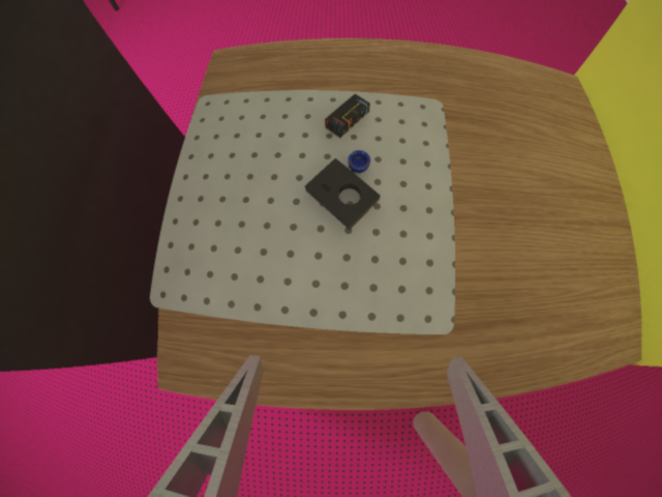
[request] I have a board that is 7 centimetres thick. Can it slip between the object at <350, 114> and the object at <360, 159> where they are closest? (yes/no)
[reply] no
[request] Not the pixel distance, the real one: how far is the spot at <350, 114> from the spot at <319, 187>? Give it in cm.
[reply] approximately 13 centimetres
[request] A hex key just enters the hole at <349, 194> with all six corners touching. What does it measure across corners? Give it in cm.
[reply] approximately 3 centimetres
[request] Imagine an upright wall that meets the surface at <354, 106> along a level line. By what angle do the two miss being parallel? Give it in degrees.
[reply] approximately 90 degrees
